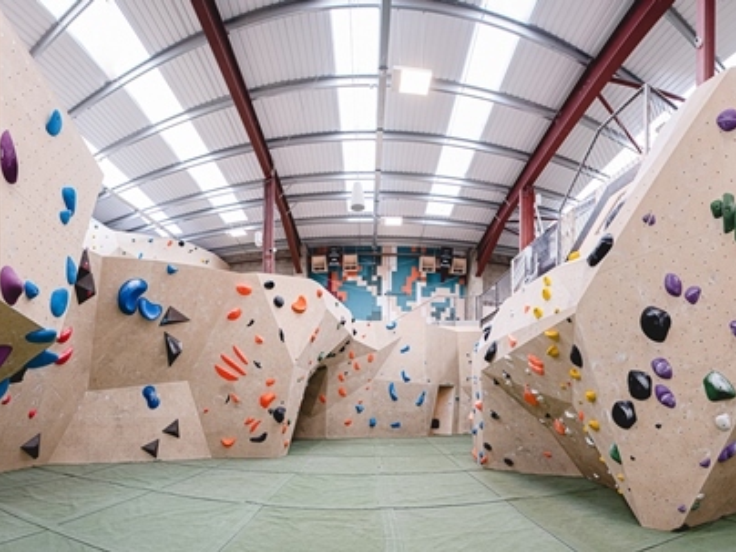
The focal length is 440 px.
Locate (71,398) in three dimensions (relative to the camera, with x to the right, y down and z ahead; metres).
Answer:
(-3.47, 1.42, 4.88)

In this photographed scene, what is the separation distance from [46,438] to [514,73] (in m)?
8.35

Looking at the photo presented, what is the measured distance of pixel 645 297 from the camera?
10.5 feet

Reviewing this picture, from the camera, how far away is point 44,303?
260 centimetres

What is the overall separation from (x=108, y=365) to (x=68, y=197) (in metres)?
3.10

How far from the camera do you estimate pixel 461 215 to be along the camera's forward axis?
13393mm

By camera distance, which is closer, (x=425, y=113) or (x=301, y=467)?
(x=301, y=467)

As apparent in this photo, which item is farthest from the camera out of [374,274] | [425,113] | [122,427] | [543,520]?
[374,274]

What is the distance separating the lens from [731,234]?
3.01 m

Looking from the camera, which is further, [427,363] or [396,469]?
[427,363]

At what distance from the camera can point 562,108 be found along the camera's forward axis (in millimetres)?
8216

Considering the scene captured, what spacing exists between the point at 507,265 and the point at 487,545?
14.8m

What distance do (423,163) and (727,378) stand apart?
8002mm

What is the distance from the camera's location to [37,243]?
248cm

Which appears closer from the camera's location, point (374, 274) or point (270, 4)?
point (270, 4)

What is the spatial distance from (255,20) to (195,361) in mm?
4856

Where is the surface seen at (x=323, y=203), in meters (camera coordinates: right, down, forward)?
(-1.36, -2.12, 12.66)

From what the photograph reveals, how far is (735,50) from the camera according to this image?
6789 millimetres

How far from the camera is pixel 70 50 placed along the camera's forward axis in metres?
6.05

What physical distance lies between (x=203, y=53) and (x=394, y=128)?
3.88 metres

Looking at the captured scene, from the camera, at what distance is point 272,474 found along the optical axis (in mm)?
4923

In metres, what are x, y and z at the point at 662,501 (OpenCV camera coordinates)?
(2.10, 1.63, 3.32)

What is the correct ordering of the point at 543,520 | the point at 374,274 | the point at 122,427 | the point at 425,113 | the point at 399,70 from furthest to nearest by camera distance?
the point at 374,274, the point at 425,113, the point at 399,70, the point at 122,427, the point at 543,520
